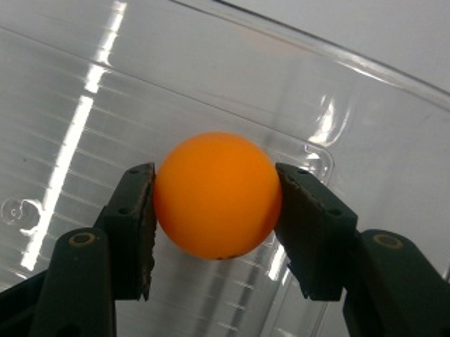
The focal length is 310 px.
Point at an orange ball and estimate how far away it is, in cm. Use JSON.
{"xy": [218, 188], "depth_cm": 7.8}
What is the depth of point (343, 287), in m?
0.073
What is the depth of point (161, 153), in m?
0.145
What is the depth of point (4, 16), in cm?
14.5
